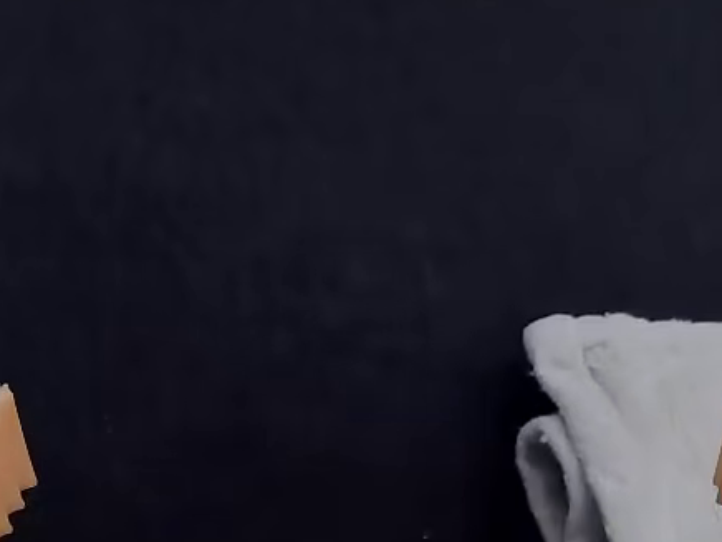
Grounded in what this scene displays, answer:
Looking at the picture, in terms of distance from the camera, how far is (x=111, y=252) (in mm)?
208

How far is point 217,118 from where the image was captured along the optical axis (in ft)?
0.764

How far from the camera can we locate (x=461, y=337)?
22.5 cm

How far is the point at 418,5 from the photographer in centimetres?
27.4

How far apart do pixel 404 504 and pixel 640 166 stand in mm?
134

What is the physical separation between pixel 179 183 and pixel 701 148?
171mm

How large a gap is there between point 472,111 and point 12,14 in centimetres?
13.6

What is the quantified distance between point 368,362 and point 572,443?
61 mm

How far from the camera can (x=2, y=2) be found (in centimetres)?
23.0

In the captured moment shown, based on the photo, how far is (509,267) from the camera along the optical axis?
0.238 metres

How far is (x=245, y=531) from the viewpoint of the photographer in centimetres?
18.8

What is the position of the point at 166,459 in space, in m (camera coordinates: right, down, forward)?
(-0.042, 0.041, 0.190)

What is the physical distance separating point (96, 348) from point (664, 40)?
22.4cm

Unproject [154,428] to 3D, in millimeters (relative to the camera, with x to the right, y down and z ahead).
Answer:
(-45, 34, 192)

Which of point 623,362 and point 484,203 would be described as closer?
point 623,362

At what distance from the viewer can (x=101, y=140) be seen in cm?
22.0

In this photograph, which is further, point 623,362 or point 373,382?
point 373,382

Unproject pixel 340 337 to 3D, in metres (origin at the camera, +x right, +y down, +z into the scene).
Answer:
(-0.005, 0.016, 0.215)

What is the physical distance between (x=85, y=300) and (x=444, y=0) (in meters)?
0.150

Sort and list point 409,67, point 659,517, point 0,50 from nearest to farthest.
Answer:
point 659,517 < point 0,50 < point 409,67

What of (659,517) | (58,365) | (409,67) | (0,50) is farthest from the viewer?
(409,67)

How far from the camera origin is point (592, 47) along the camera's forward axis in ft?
0.952

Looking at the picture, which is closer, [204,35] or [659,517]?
[659,517]
